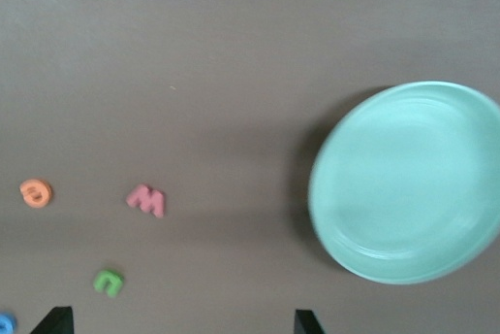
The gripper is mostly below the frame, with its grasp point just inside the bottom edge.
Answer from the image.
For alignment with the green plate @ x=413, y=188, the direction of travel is right.
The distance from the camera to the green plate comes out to 14.7 in.
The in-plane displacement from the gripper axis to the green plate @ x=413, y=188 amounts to 8.5 in to the right and 1.1 in up.
